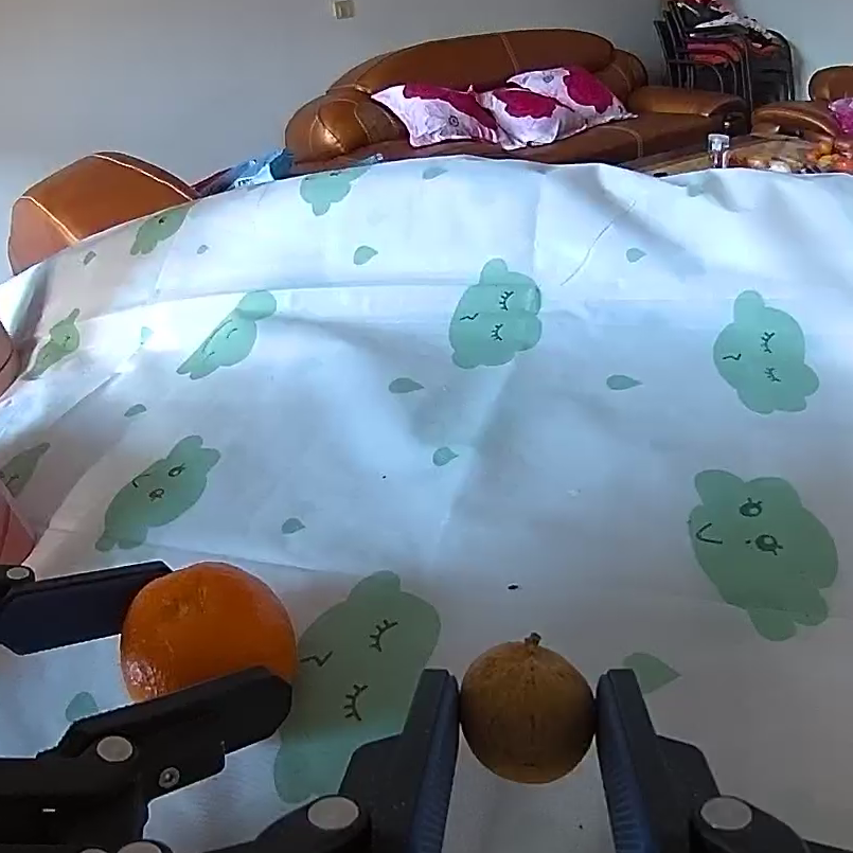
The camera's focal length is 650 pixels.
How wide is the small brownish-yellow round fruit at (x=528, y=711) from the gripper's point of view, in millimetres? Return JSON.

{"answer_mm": 26}

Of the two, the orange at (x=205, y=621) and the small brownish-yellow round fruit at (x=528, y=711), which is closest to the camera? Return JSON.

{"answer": "small brownish-yellow round fruit"}

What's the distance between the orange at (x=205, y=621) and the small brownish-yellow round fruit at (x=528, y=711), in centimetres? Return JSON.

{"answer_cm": 8.1}

